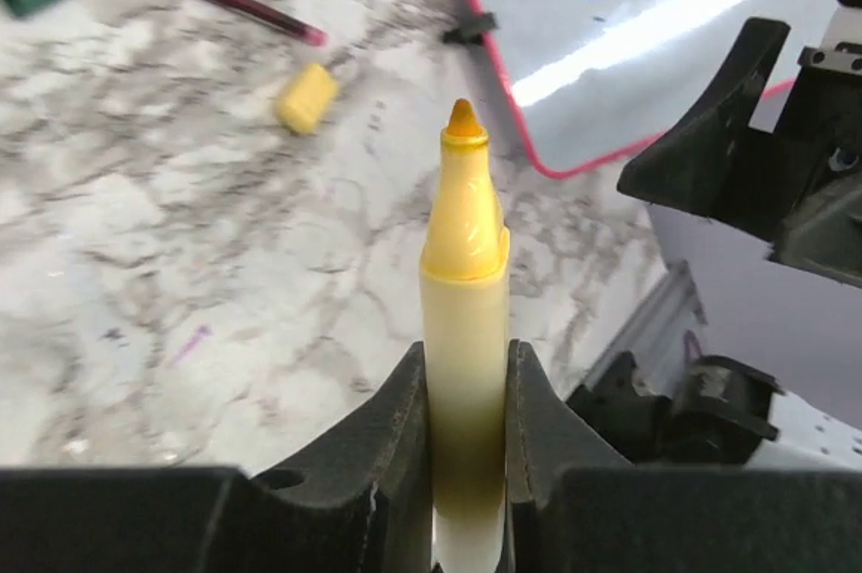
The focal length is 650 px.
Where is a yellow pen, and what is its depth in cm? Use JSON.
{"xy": [464, 296], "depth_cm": 10.2}
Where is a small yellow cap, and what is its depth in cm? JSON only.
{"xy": [306, 98], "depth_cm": 35.5}
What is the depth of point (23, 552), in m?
0.03
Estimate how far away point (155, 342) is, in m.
0.28
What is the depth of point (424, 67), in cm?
47.2
